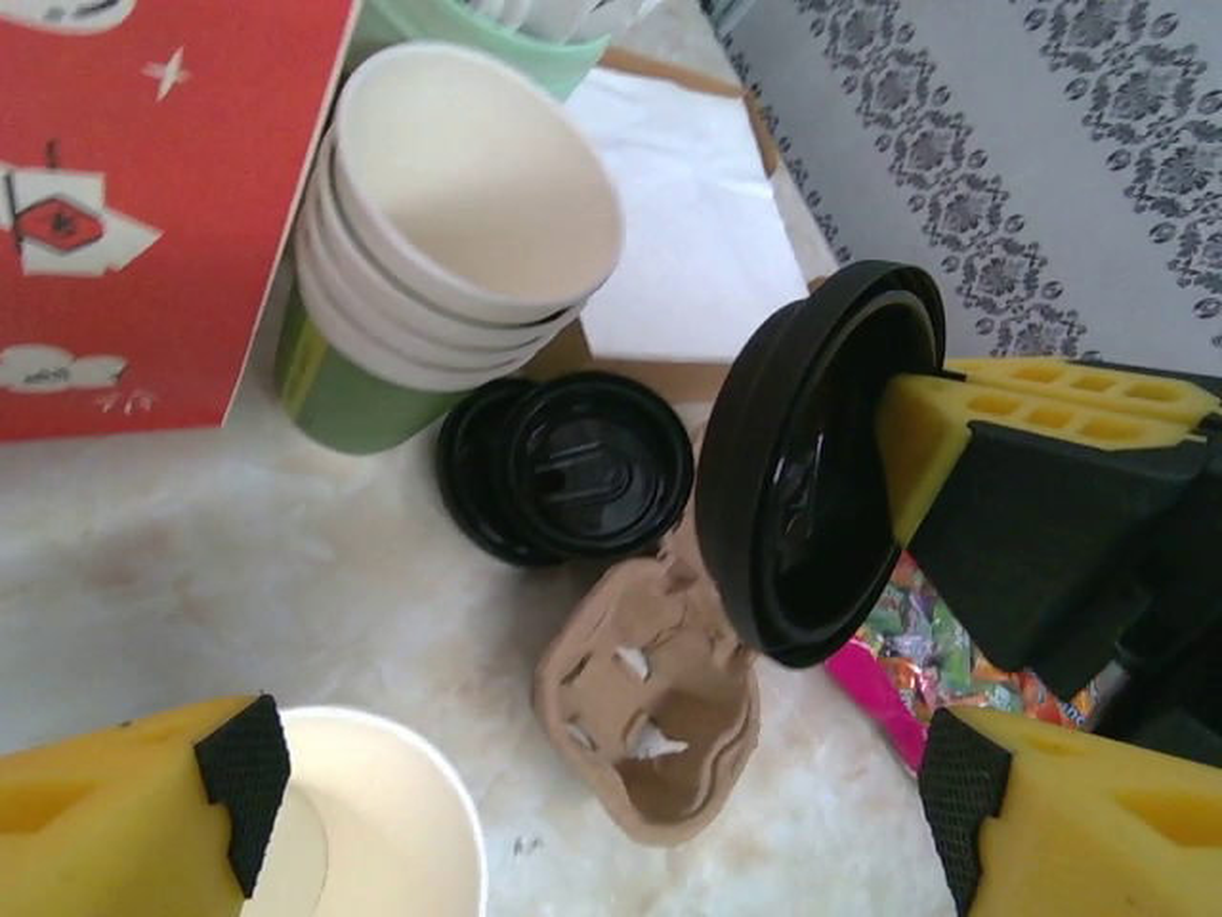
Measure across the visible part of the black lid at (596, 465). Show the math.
Physical span: about 8.6 cm
Endpoints: (596, 373), (596, 556)
Span in the image = 556 - 373 = 183 px
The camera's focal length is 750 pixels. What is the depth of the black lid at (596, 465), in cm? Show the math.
Distance = focal length * physical span / span in the image = 750 * 8.6 / 183 = 35.2 cm
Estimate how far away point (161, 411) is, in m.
0.270
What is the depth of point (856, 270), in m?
0.148
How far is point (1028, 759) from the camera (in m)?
0.075
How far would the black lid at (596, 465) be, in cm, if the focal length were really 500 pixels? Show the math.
Distance = focal length * physical span / span in the image = 500 * 8.6 / 183 = 23.5 cm
